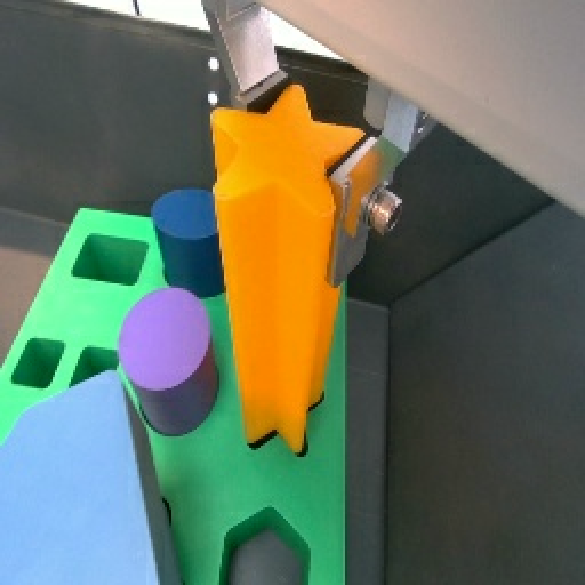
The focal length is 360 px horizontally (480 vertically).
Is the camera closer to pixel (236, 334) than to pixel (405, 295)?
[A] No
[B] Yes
[B] Yes
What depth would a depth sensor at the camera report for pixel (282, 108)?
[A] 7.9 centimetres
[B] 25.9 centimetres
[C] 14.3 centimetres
[C] 14.3 centimetres
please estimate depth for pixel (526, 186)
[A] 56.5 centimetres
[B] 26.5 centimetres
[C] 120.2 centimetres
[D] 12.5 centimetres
[B] 26.5 centimetres
